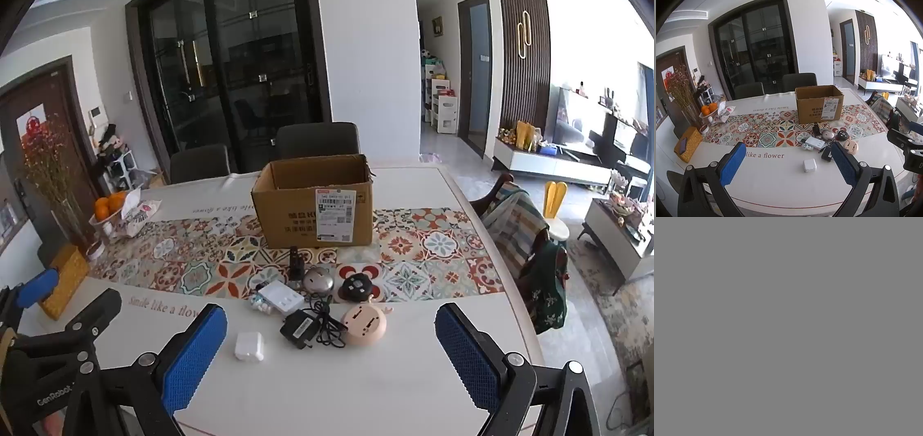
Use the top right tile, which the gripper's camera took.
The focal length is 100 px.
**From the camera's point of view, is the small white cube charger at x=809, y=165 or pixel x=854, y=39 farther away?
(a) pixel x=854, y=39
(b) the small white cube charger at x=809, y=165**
a

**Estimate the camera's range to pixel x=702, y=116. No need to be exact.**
2 feet

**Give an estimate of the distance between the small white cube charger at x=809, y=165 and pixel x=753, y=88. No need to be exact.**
3 feet

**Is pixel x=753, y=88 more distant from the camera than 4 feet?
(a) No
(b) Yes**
a

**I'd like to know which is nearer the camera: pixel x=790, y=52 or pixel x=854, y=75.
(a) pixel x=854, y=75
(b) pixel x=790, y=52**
b

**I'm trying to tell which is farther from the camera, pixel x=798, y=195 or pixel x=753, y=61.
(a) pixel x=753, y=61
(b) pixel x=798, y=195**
a

